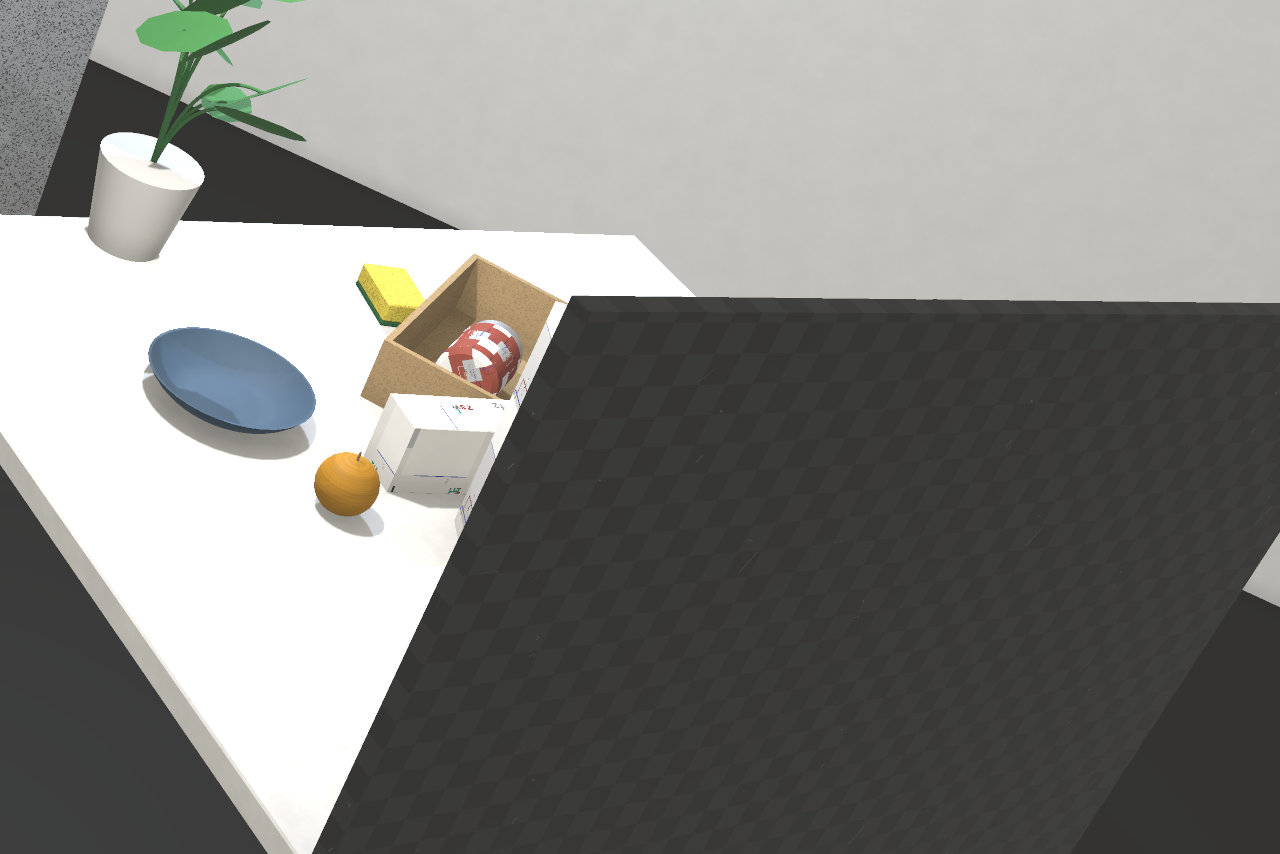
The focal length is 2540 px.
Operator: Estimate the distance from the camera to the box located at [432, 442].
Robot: 2.60 meters
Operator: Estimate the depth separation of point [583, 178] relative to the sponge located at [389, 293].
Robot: 2.26 meters
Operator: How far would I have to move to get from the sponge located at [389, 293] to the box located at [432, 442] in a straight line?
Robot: 0.36 meters
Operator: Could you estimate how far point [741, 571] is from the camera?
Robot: 2.13 meters
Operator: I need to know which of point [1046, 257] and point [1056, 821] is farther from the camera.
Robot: point [1046, 257]
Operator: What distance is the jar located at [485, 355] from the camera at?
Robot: 2.78 meters
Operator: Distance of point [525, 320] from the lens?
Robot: 3.00 meters
